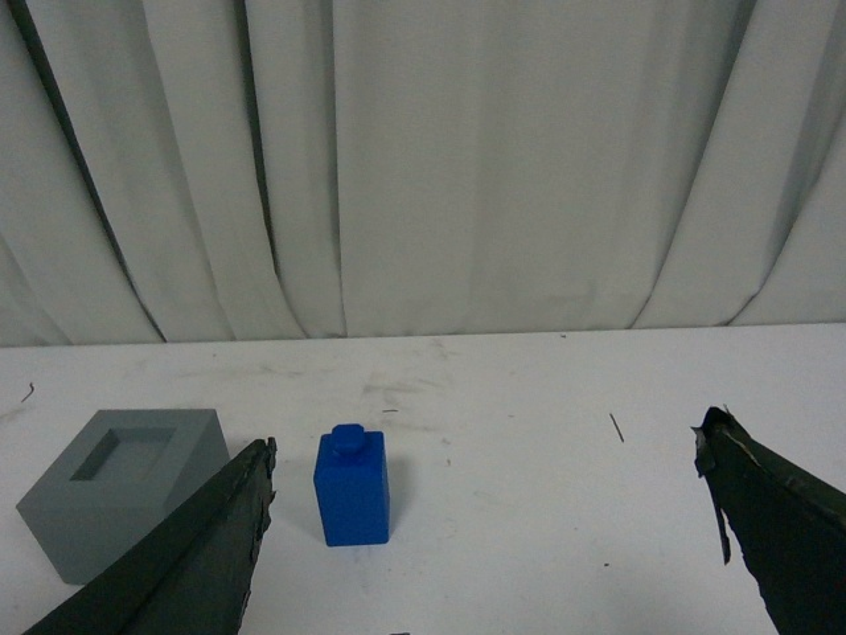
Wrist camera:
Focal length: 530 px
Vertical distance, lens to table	33.3 cm
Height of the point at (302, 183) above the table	19.8 cm
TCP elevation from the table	26.2 cm
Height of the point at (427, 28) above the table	32.3 cm
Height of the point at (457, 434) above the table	0.0 cm
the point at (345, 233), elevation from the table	14.5 cm
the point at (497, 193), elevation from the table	18.1 cm
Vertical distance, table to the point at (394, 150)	22.6 cm
